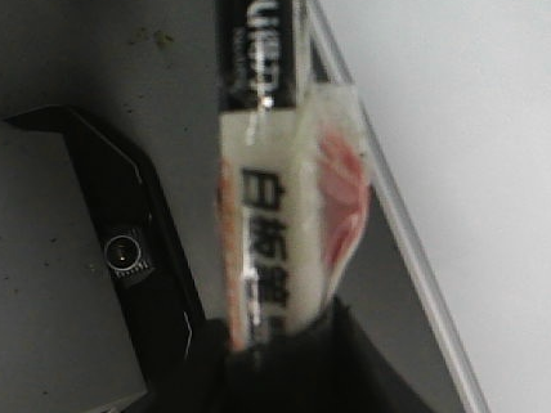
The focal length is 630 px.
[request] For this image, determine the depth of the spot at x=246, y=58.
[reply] 4.0 inches
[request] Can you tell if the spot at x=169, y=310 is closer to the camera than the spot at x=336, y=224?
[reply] nope
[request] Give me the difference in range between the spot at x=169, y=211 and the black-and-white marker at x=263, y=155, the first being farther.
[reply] 38.9 inches
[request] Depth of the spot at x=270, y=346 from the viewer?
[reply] 3.9 inches
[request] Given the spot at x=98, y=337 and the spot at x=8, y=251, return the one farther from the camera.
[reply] the spot at x=98, y=337
